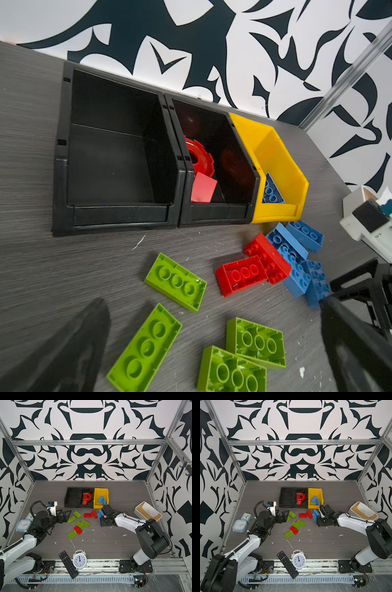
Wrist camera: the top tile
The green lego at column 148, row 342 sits 0.143m from the gripper's fingertips.
